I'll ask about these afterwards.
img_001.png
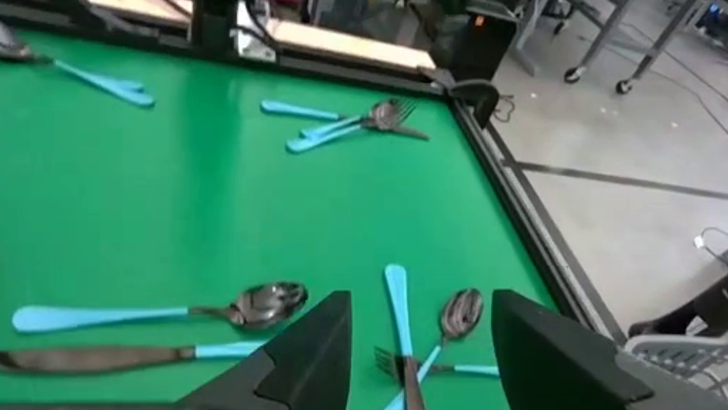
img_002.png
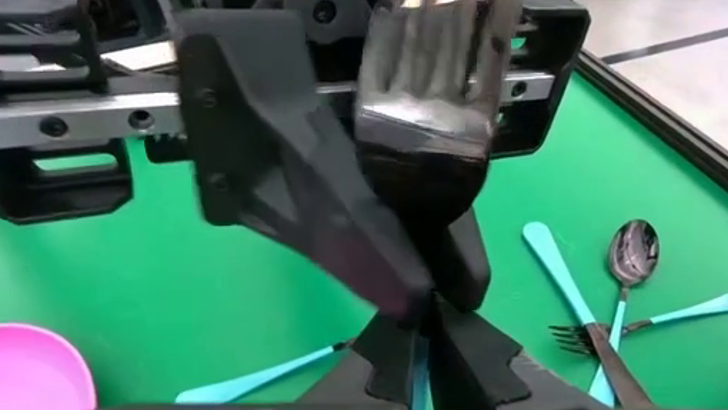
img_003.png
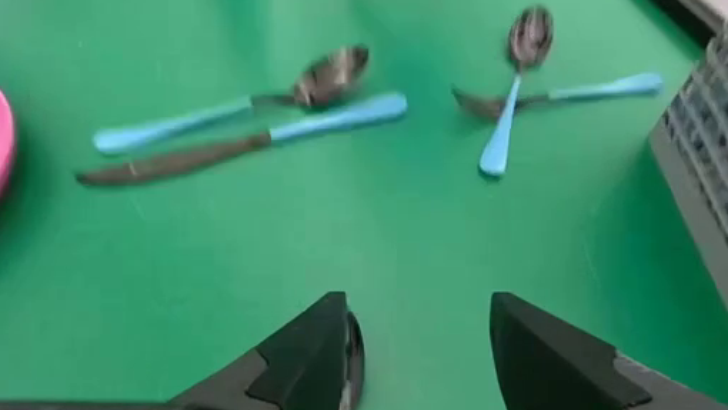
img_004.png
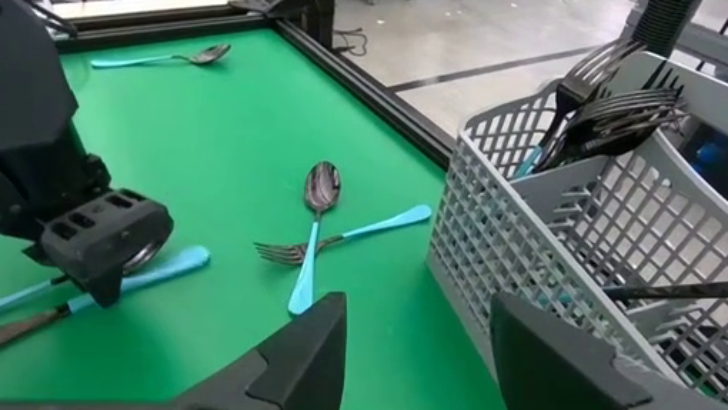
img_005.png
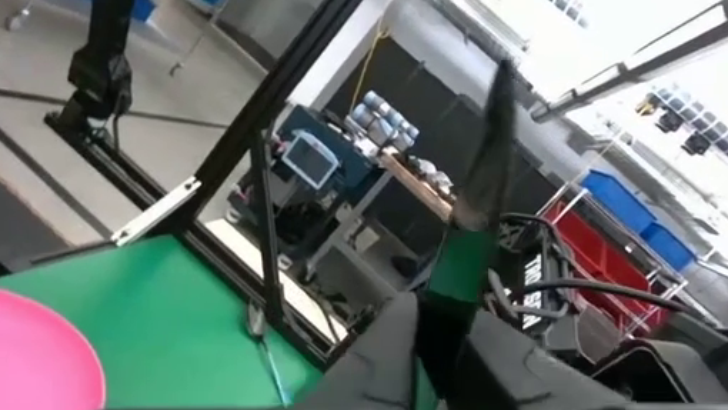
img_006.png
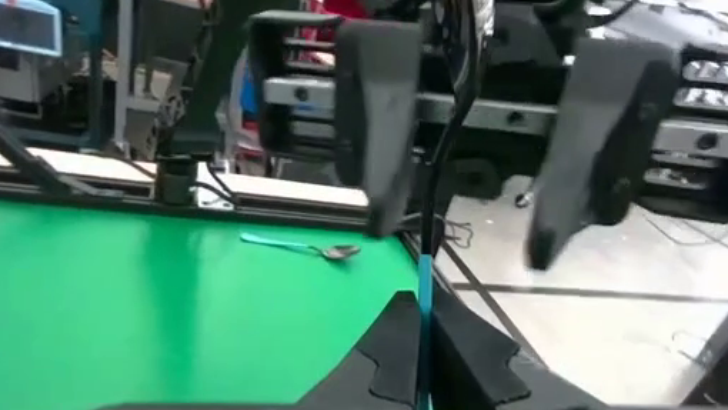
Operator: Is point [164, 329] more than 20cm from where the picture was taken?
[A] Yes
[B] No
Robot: A
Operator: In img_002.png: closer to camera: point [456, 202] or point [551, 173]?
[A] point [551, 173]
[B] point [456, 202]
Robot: B
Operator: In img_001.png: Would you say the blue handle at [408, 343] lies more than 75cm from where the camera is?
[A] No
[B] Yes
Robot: A
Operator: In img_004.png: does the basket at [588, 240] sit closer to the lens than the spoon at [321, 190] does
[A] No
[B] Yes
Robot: B
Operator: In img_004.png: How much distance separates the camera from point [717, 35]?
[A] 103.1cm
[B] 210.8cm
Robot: B
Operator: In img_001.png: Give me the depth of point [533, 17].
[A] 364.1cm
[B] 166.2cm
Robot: A
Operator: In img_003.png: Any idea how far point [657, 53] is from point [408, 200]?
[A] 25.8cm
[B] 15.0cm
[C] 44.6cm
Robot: A
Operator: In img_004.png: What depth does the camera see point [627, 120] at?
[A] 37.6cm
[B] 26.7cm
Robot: B
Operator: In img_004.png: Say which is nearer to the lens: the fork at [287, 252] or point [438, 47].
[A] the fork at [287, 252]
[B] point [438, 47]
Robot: A
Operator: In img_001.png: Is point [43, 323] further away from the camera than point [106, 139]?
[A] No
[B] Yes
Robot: A
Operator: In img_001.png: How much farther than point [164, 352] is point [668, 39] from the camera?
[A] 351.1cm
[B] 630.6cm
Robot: A
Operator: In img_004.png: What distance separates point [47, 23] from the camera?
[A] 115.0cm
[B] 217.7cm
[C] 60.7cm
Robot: C
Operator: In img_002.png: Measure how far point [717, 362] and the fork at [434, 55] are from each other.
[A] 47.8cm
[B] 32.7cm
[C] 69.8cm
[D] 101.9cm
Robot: B
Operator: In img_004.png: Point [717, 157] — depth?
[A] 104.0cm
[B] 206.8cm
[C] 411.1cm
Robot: B
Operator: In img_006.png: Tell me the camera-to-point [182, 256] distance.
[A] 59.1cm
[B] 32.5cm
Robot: A
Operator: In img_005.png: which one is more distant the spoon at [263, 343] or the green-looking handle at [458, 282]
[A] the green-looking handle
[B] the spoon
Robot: B
